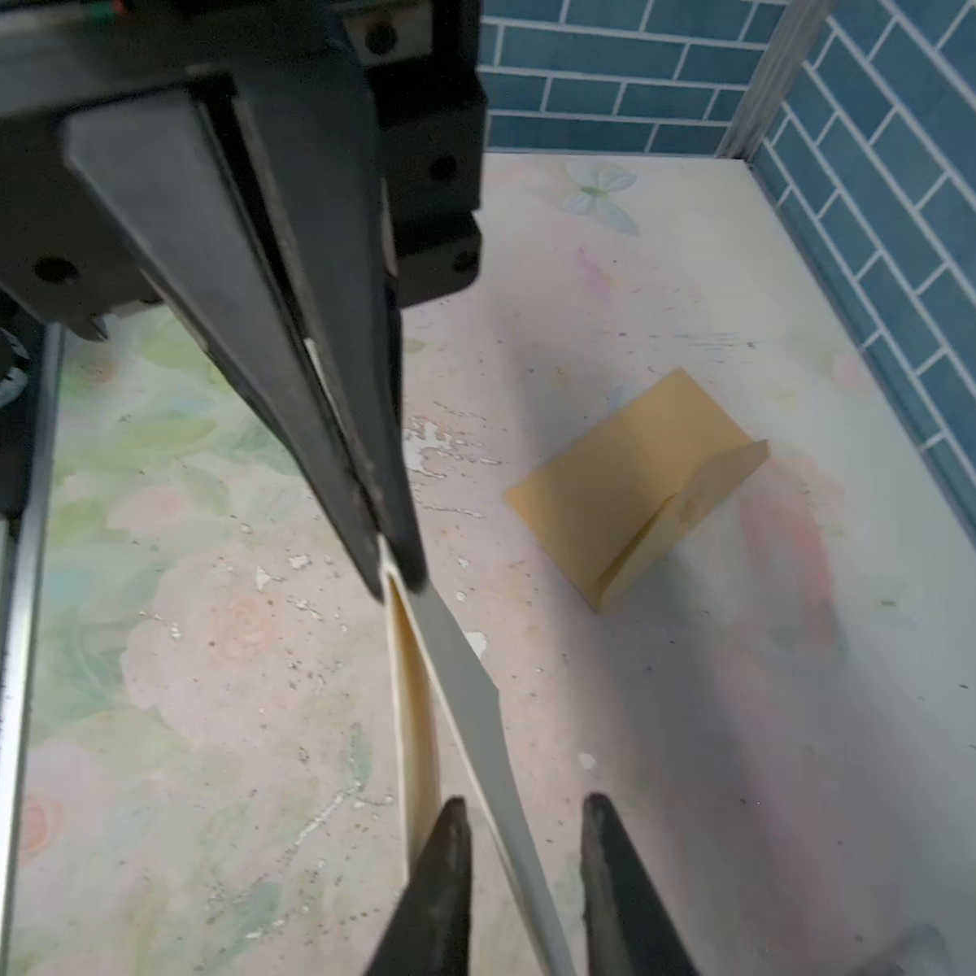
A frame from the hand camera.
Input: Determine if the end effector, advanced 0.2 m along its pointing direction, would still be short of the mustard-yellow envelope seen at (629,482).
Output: Yep.
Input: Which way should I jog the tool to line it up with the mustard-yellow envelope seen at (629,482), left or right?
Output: Right.
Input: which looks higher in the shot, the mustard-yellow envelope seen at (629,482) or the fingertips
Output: The mustard-yellow envelope seen at (629,482).
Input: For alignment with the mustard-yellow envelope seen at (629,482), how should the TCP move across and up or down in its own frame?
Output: Right by 0.095 m and down by 0.095 m.
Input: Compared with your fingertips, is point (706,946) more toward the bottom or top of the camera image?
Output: Bottom.
